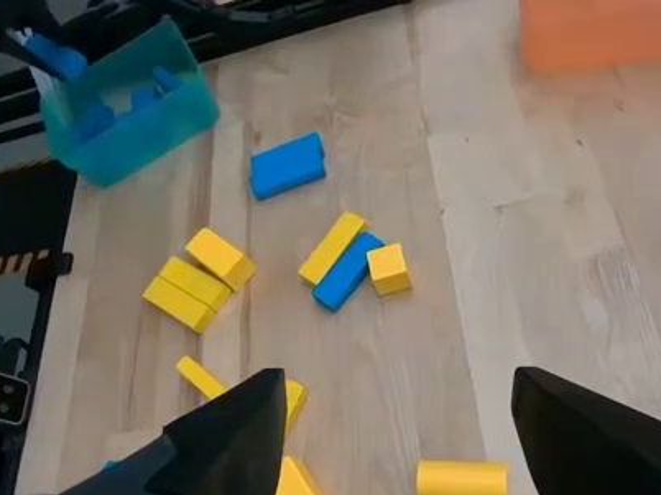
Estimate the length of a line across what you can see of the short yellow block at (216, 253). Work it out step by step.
True size ≈ 6.6 cm
Endpoints: (195, 237), (248, 279)
Size in pixels = √((248 − 195)² + (279 − 237)²) = 68 px
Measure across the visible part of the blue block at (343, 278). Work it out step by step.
True size ≈ 7.7 cm
Endpoints: (322, 305), (375, 238)
Size in pixels = √((375 − 322)² + (305 − 238)²) = 85 px
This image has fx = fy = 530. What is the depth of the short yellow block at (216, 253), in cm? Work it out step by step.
Distance from the camera = focal length × true size ÷ size in pixels = 530 × 6.6 ÷ 68 = 51.4 cm
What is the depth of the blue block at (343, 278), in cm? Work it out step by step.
Distance from the camera = focal length × true size ÷ size in pixels = 530 × 7.7 ÷ 85 = 48.0 cm
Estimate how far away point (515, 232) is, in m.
0.458
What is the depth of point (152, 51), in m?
0.624
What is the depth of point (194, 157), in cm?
60.2
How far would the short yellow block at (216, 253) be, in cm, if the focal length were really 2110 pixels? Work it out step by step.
Distance from the camera = focal length × true size ÷ size in pixels = 2110 × 6.6 ÷ 68 = 204.8 cm
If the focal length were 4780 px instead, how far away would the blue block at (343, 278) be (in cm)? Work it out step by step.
Distance from the camera = focal length × true size ÷ size in pixels = 4780 × 7.7 ÷ 85 = 433.0 cm
